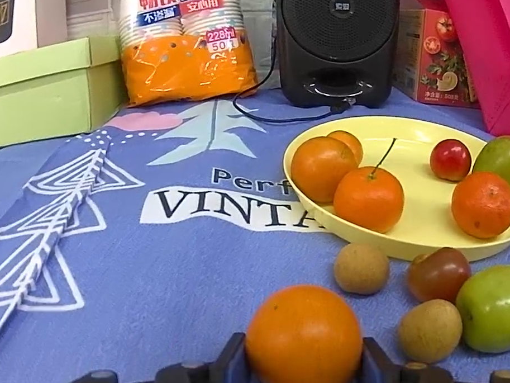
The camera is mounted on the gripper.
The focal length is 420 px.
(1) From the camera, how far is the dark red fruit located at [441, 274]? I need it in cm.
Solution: 18.4
